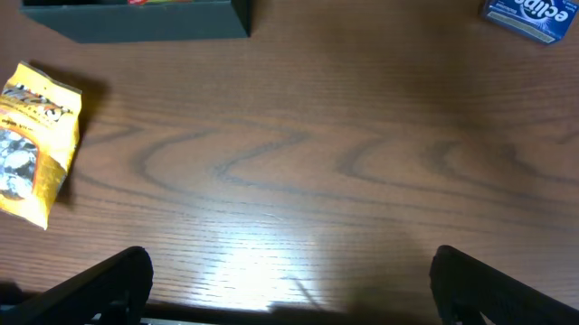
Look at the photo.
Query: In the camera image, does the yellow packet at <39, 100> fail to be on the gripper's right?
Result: Yes.
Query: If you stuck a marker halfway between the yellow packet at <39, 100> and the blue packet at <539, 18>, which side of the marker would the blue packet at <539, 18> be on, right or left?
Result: Right.
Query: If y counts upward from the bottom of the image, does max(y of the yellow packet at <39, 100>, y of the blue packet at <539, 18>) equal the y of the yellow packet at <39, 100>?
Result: No.
